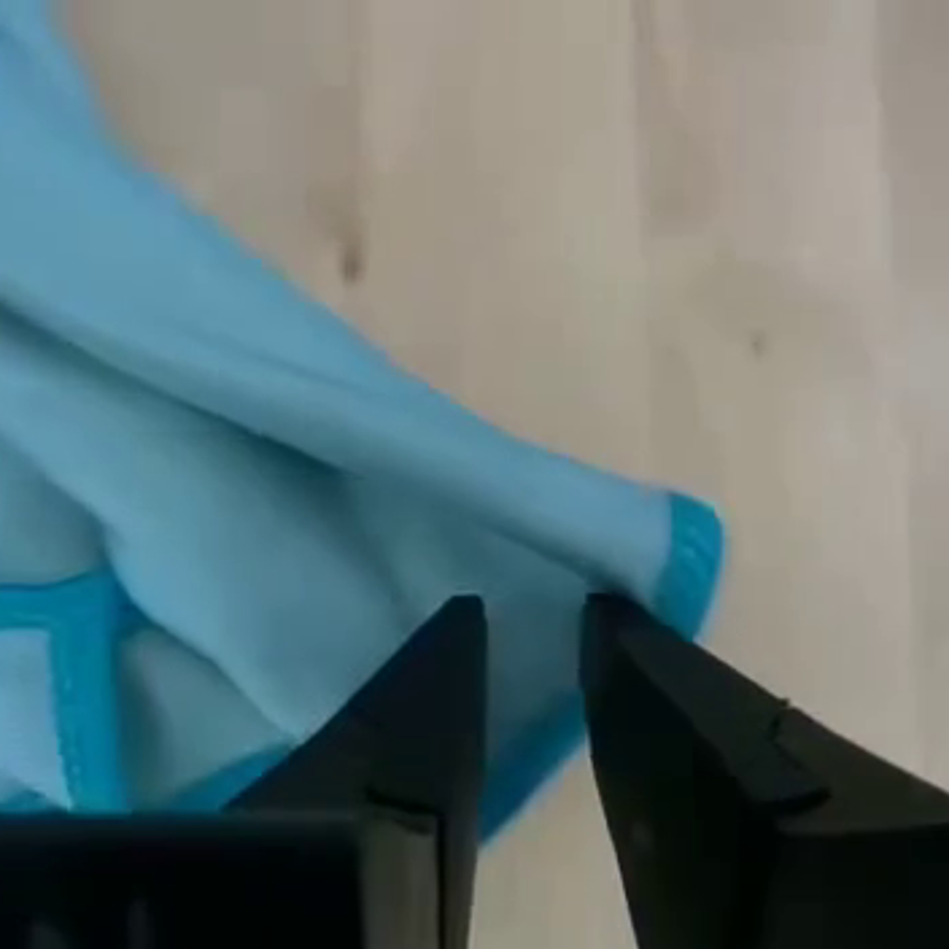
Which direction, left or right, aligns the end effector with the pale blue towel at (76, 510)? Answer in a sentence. To grasp the pale blue towel at (76, 510), the jaws have to slide left.
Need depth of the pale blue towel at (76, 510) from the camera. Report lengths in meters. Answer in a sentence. From the viewpoint of this photo, the pale blue towel at (76, 510) is 0.119 m away.
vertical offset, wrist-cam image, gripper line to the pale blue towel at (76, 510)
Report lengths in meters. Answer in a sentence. The vertical component of the pale blue towel at (76, 510)'s offset from the gripper axis, in the wrist image, is 0.012 m up.
